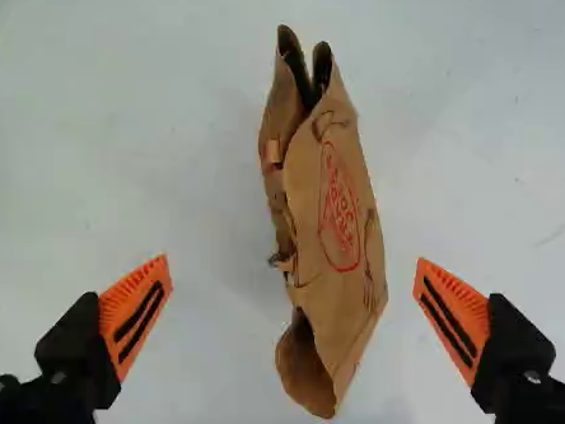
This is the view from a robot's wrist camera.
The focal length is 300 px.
distance from camera to point (327, 147)? -> approx. 0.342 meters
Find the real distance, not the image one, between point (547, 9) and point (517, 64). -> approx. 0.118 meters
Measure how far point (194, 260) and point (234, 206) are from each other. -> approx. 0.133 meters
How far from point (321, 103) is point (327, 147)? -> approx. 0.084 meters
